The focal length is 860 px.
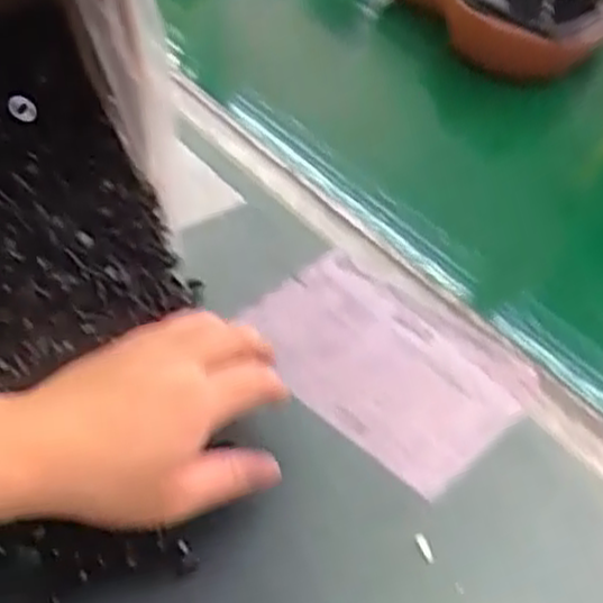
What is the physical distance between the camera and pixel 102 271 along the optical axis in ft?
1.83

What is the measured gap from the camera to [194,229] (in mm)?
661

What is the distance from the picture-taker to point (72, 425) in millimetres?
391

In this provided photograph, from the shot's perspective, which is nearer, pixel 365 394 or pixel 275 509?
pixel 275 509

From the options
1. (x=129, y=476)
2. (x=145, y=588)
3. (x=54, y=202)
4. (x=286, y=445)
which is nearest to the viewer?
(x=129, y=476)

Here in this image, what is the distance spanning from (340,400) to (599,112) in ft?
2.11

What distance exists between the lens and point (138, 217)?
1.873ft

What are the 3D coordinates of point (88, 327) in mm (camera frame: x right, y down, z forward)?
(-133, 16, 529)

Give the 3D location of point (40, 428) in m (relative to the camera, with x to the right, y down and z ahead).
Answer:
(-0.119, 0.058, 0.388)

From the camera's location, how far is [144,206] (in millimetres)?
569

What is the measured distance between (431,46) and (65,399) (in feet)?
2.29

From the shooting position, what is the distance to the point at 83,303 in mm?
534

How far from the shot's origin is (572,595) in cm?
45.5

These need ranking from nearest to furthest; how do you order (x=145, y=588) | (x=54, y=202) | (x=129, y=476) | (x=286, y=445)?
1. (x=129, y=476)
2. (x=145, y=588)
3. (x=286, y=445)
4. (x=54, y=202)

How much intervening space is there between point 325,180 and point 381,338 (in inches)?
8.41

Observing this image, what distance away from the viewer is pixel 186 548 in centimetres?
45.0

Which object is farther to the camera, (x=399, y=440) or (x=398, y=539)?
(x=399, y=440)

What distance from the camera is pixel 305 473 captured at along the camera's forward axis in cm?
49.3

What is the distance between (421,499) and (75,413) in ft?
0.68

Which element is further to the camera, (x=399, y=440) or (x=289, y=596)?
(x=399, y=440)

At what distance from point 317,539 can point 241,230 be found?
27.7 centimetres

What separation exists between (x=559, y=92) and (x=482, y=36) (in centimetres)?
12.3

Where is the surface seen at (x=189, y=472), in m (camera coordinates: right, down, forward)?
(-0.055, 0.083, 0.416)
